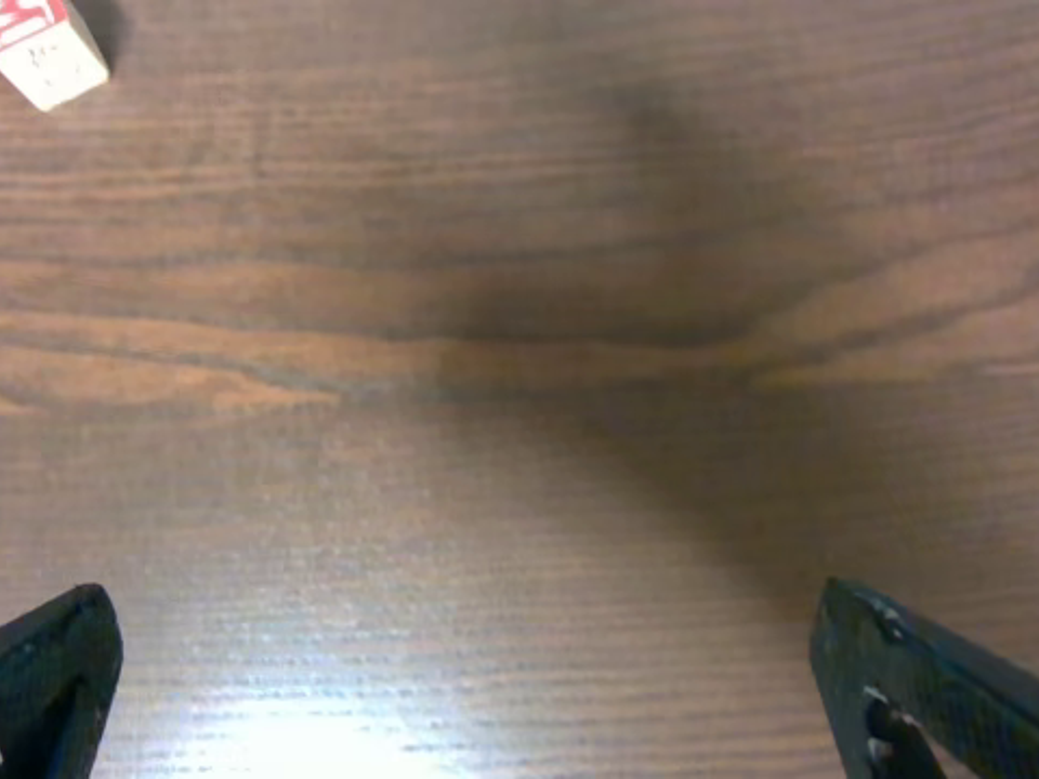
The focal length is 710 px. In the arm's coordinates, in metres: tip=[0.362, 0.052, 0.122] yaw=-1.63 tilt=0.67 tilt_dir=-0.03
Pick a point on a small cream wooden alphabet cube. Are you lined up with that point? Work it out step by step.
Small cream wooden alphabet cube: pixel (35, 42)
Going straight down, the gripper lands at: (462, 598)
Offset right in the picture ≈ -0.145 m
Offset up in the picture ≈ 0.182 m
Picture right, in the arm's axes = (cos(yaw), sin(yaw)) = (cos(-1.63), sin(-1.63)) = (-0.059, -0.998)
Picture up, in the arm's axes = (-sin(yaw), cos(yaw)) = (0.998, -0.059)
Move = offset right · picture right + offset up · picture up = -0.145 · (-0.059, -0.998) + 0.182 · (0.998, -0.059) = (0.190, 0.134) m
Target = tip + move = (0.362, 0.052) + (0.190, 0.134) = (0.552, 0.186) m
Distance to move = √(0.190² + 0.134²) = 0.232 m
Lined up (within 0.02 m)? 0.232 ≥ 0.02, so no
